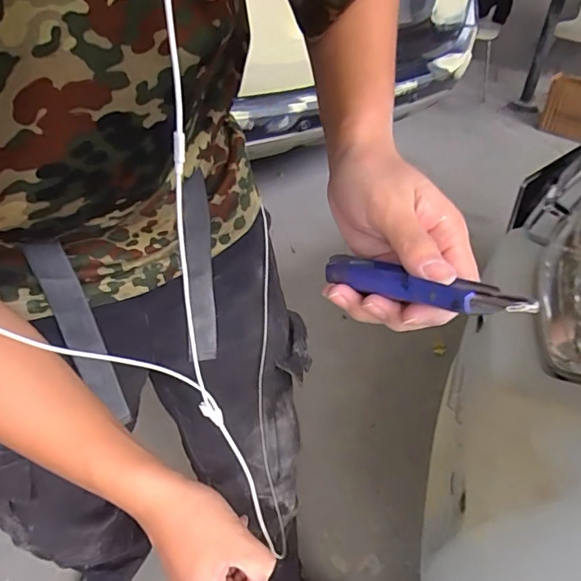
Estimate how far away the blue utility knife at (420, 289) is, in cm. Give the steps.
Opposite edges: (325, 267), (536, 313)
True size parallel to the image plane ≈ 11.7 cm
Size in pixels = √((536 − 325)² + (313 − 267)²) = 216 px
Focal length ≈ 500 px
Distance from the camera = focal length × true size / size in pixels = 500 × 11.7 / 216 = 27.1 cm
